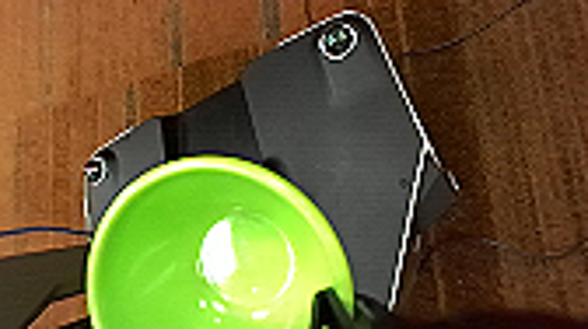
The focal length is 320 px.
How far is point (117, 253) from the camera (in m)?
0.152
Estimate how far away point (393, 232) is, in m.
0.396
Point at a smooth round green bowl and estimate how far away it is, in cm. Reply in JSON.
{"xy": [204, 225], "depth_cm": 17.6}
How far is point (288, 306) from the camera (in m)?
0.164
